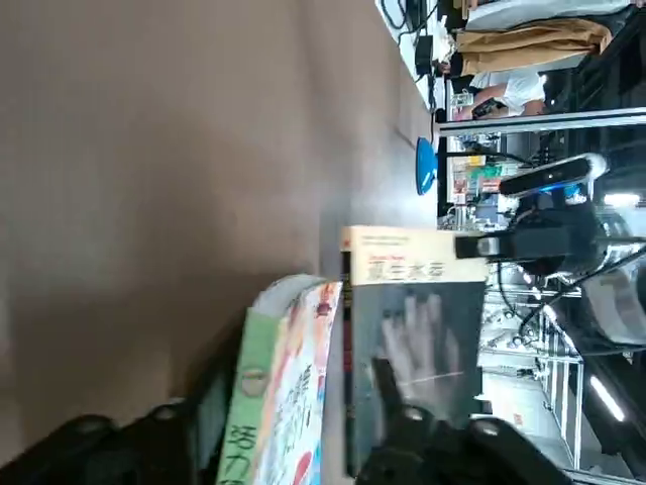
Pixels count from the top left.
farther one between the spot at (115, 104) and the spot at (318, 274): the spot at (318, 274)
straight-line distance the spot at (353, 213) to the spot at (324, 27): 7 inches
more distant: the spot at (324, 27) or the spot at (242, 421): the spot at (324, 27)
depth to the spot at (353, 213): 17 inches
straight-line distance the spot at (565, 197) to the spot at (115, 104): 13 inches
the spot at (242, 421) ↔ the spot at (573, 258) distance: 11 inches
